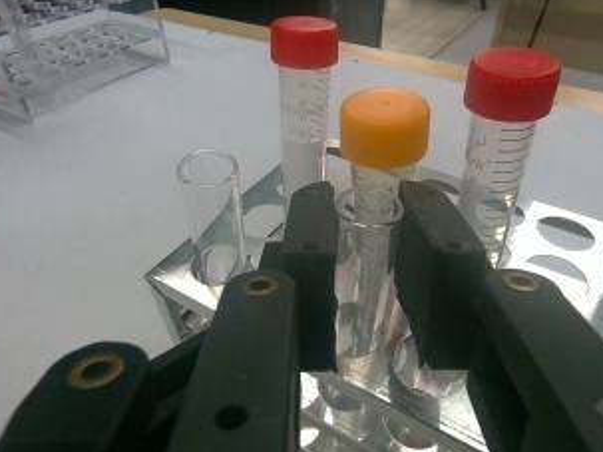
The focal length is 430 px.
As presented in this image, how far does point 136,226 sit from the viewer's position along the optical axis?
26.7 cm

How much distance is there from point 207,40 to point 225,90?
0.144 metres

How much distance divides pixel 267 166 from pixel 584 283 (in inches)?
8.82

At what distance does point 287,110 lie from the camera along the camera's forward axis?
143 mm

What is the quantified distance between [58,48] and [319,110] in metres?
0.333

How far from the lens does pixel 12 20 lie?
1.140 ft

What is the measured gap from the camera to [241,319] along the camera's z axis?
0.213ft

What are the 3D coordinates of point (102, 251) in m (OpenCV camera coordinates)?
(-0.111, 0.015, 0.251)

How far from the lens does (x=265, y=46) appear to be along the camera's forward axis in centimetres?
49.7

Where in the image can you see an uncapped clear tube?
(365, 283)

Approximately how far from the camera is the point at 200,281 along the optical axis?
0.135 meters

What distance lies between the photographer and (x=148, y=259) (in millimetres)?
245

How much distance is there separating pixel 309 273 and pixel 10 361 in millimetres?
187

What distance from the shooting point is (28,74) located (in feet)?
1.178

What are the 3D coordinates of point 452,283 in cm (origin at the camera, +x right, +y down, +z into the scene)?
(2.7, 1.0, 7.5)

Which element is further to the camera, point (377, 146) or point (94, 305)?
point (94, 305)

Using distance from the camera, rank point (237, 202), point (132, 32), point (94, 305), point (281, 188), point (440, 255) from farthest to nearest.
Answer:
1. point (132, 32)
2. point (94, 305)
3. point (281, 188)
4. point (237, 202)
5. point (440, 255)

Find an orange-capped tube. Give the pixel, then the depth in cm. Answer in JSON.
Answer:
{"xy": [385, 130], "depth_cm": 9.2}

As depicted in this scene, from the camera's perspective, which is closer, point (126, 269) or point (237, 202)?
point (237, 202)
